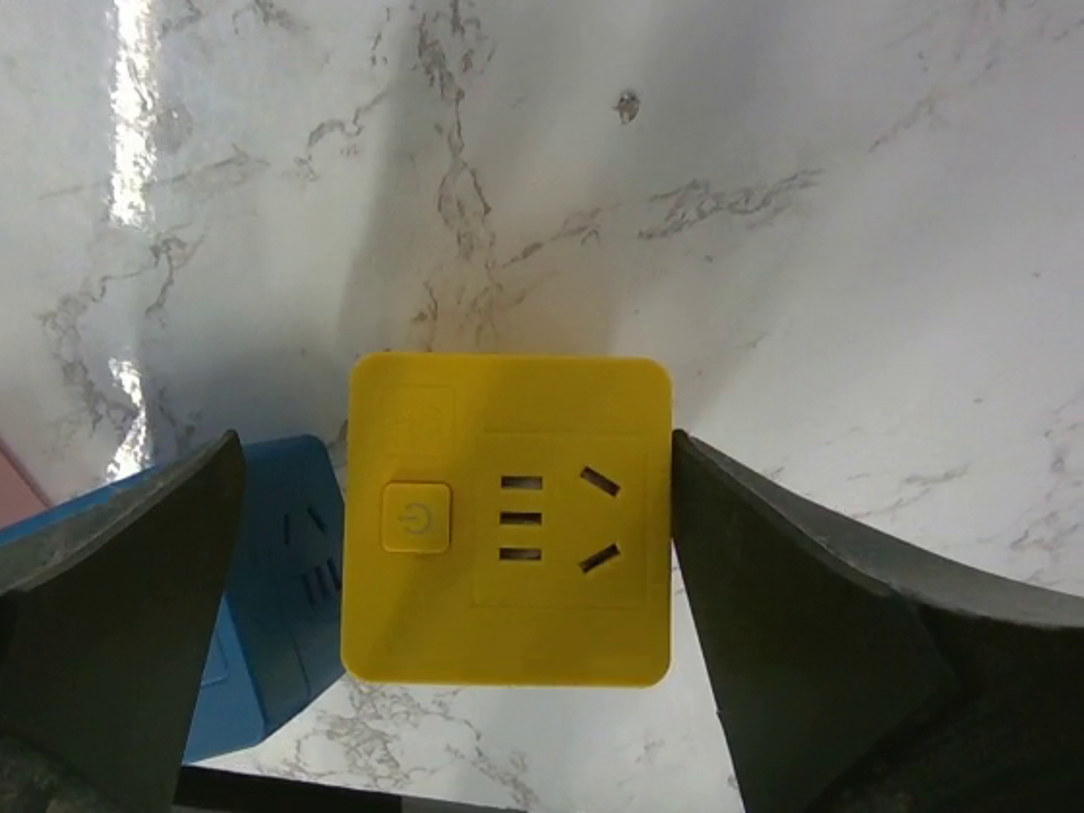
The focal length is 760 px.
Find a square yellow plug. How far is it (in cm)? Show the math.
Position in the image: (510, 508)
Edges: (505, 684), (508, 357)
Apparent size = √((508 - 505)² + (684 - 357)²) = 327 px
Actual size ≈ 5.8 cm
Distance from the camera = focal length × actual size / apparent size = 760 × 5.8 / 327 = 13.5 cm
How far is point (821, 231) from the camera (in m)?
0.171
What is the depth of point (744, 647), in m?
0.108
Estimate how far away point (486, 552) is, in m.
0.135
